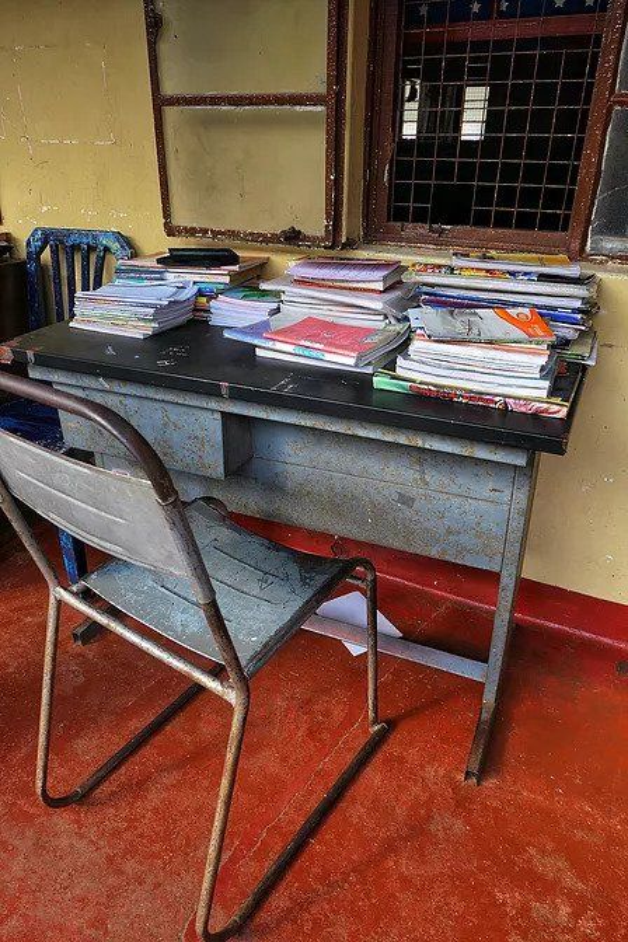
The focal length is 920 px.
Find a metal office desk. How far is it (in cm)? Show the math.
Pixel: (320, 457)
Endpoints: (25, 335), (522, 545)
Size in the image = √((522 − 25)² + (545 − 335)²) = 540 px
Physical size ≈ 97.5 cm
Depth = focal length × physical size / size in the image = 920 × 97.5 / 540 = 166.1 cm
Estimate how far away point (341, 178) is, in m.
1.966
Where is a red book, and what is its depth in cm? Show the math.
Pixel: (334, 337)
Endpoints: (265, 332), (396, 337)
Size in the image = √((396 − 265)² + (337 − 332)²) = 131 px
Physical size ≈ 23.1 cm
Depth = focal length × physical size / size in the image = 920 × 23.1 / 131 = 162.2 cm
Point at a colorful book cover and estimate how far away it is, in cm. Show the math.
Pixel: (485, 398)
Endpoints: (373, 384), (571, 404)
Size in the image = √((571 − 373)² + (404 − 384)²) = 199 px
Physical size ≈ 31.4 cm
Depth = focal length × physical size / size in the image = 920 × 31.4 / 199 = 145.2 cm
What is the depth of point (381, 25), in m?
1.904
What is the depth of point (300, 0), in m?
1.868
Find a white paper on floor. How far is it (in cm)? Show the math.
Pixel: (355, 617)
Endpoints: (324, 602), (400, 637)
Size in the image = √((400 − 324)² + (637 − 602)²) = 84 px
Physical size ≈ 19.5 cm
Depth = focal length × physical size / size in the image = 920 × 19.5 / 84 = 213.6 cm
